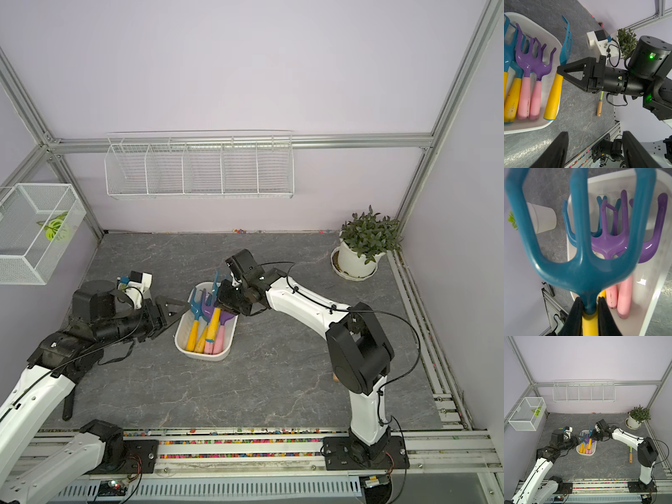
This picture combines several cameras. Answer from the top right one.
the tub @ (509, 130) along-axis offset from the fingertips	6.1 centimeters.
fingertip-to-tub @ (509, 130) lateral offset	Left by 16.3 centimeters.
